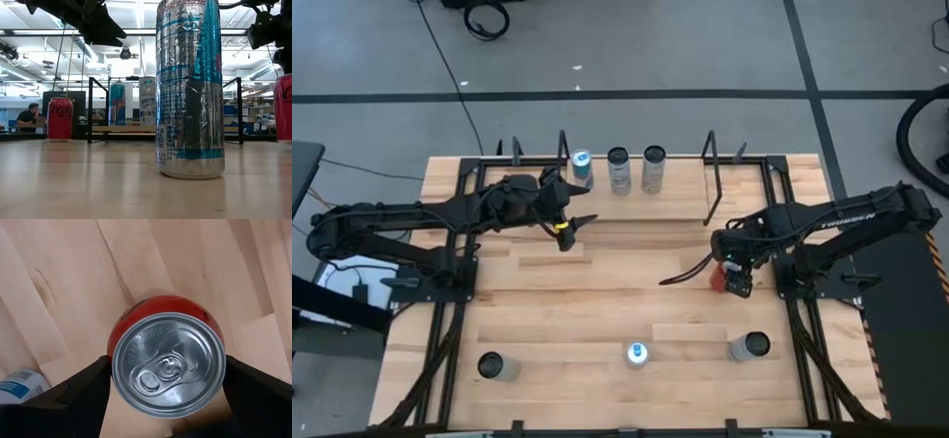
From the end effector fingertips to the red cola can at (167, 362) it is 0.014 metres.
